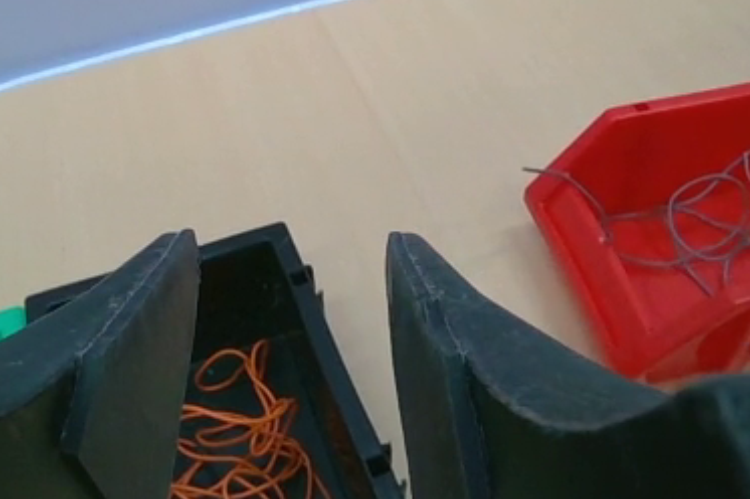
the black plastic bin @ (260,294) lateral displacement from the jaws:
left 2.3 cm
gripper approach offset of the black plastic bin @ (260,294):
10.4 cm
